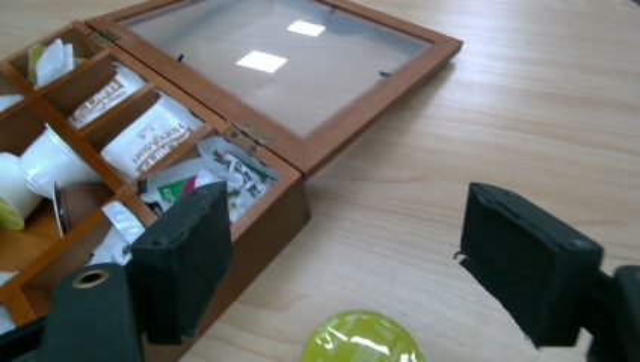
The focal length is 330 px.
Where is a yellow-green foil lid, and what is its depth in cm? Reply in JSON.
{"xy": [361, 335], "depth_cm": 13.8}
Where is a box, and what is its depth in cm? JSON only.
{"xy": [290, 104], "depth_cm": 26.7}
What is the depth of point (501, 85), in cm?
25.8
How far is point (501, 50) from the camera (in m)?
0.280
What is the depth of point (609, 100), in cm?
23.9
